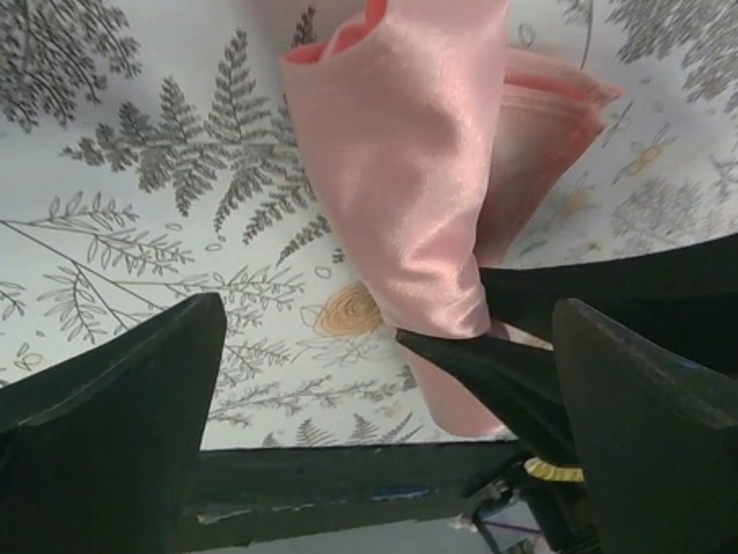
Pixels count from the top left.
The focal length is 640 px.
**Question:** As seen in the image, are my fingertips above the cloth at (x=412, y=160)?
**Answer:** no

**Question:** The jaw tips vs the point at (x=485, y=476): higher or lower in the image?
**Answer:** higher

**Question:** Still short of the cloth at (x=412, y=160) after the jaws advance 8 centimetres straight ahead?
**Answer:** no

